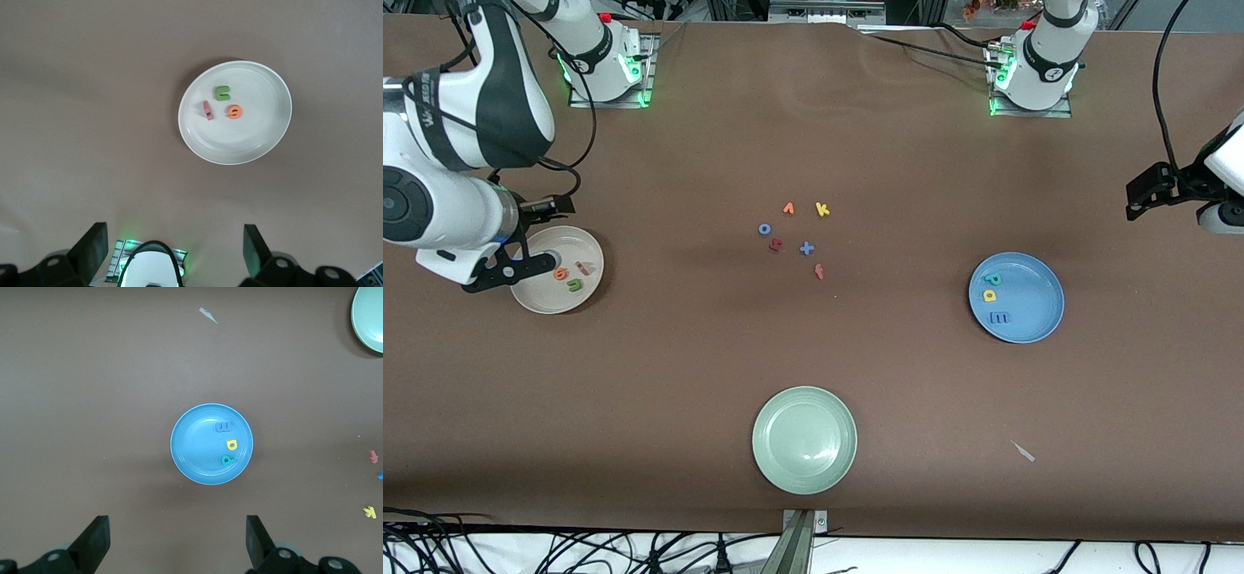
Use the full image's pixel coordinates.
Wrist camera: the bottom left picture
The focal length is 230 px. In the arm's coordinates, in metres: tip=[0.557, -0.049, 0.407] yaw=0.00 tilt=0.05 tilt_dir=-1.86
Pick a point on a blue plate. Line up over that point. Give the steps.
Blue plate: at (195, 445)
Going straight down, the gripper lands at: (191, 435)
Offset right in the picture ≈ 0.008 m
Offset up in the picture ≈ -0.025 m
Picture right, in the arm's axes = (cos(yaw), sin(yaw)) = (cos(0.00), sin(0.00)) = (1.000, 0.000)
Picture up, in the arm's axes = (-sin(yaw), cos(yaw)) = (0.000, 1.000)
Move = offset right × picture right + offset up × picture up = 0.008 × (1.000, 0.000) + (-0.025) × (0.000, 1.000) = (0.008, -0.025) m
Target = tip + move = (0.557, -0.049) + (0.008, -0.025) = (0.565, -0.074) m
Distance to move = √(0.008² + (-0.025)²) = 0.026 m
Lined up before the move (within 0.02 m)? 0.026 ≥ 0.02, so no
